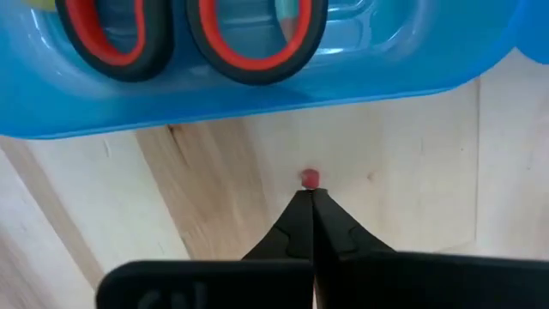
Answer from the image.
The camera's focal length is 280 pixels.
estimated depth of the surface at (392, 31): 0.092 metres
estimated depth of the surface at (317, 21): 0.072 metres
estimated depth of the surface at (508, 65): 0.107 metres
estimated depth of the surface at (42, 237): 0.103 metres
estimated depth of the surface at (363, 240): 0.065 metres
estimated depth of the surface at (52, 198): 0.099 metres
